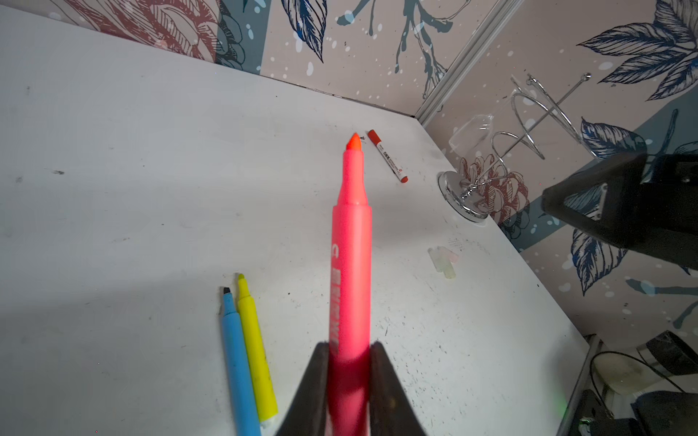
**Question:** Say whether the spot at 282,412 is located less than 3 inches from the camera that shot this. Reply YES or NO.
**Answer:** NO

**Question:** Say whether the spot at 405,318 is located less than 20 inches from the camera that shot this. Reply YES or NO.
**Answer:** YES

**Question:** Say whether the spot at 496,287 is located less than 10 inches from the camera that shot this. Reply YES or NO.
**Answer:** NO

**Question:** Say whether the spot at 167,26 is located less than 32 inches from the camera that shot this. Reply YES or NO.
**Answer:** YES

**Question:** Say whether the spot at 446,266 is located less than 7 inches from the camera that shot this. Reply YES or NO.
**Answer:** NO

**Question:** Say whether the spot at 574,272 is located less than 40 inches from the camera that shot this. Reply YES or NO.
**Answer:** YES

